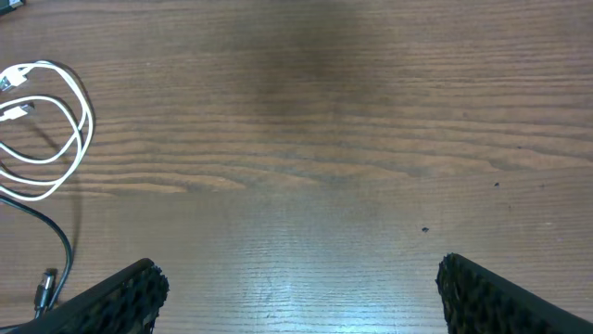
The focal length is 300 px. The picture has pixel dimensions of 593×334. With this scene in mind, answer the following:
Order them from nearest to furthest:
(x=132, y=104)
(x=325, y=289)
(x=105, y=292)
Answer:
(x=105, y=292) → (x=325, y=289) → (x=132, y=104)

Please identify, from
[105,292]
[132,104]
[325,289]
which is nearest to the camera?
[105,292]

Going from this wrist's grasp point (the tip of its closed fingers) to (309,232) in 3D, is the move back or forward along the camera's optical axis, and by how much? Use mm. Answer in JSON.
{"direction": "forward", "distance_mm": 198}

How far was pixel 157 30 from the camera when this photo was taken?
0.313 metres

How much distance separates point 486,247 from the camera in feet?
0.934

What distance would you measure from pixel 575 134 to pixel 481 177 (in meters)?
0.100

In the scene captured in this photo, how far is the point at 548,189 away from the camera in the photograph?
0.285 meters

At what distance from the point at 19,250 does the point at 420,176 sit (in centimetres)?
41.1

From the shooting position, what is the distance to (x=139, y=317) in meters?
0.084

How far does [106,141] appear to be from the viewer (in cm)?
30.8

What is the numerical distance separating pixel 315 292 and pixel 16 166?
0.335 metres

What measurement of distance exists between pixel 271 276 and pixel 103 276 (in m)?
0.171

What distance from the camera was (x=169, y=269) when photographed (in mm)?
297

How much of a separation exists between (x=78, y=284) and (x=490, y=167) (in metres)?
0.425

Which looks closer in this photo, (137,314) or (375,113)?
(137,314)

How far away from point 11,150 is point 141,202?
15.0 cm

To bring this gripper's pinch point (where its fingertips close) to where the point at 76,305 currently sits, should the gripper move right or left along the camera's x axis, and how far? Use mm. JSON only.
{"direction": "left", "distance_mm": 45}

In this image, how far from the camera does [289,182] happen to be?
0.975 feet

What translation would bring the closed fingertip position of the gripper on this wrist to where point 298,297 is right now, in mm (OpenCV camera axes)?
(1, 91, 194)

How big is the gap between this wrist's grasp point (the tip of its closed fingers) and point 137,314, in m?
0.046

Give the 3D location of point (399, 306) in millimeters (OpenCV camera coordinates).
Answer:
(96, 132, 285)

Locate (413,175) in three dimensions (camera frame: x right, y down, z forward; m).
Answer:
(0.112, 0.008, 0.292)

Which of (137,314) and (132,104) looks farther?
(132,104)

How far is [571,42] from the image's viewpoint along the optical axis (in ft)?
0.962

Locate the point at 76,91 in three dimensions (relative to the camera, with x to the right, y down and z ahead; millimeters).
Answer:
(-233, -80, 312)

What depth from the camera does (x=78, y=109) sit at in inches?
12.26
